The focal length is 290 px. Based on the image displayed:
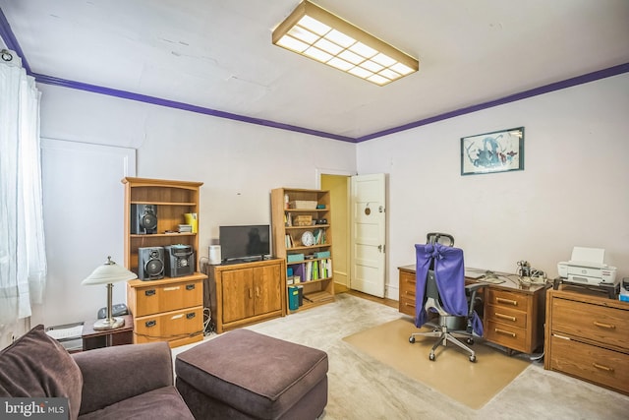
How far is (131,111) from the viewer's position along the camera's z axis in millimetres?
3230

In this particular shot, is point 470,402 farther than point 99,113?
No

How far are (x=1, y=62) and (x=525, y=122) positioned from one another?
447cm

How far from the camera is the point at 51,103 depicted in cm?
284

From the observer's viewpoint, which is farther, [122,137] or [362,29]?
[122,137]

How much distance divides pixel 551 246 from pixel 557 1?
228cm

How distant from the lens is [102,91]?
305 cm

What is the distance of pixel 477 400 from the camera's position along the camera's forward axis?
2.14m

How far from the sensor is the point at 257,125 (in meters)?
4.16

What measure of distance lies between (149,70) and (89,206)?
58.8 inches

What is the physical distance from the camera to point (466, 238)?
3766 mm

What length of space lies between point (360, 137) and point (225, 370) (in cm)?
433

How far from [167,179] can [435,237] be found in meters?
3.45

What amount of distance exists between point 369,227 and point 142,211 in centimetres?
328

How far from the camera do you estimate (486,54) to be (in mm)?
2471

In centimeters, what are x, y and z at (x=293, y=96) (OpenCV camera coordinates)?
(-24, -129, 336)

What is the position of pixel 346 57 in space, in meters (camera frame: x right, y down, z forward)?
(0.26, -1.26, 2.44)

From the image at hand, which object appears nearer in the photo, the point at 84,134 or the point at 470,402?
the point at 470,402

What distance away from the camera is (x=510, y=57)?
8.27ft

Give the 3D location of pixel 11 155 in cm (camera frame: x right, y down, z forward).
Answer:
(-191, -34, 186)

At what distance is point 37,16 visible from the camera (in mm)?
1958
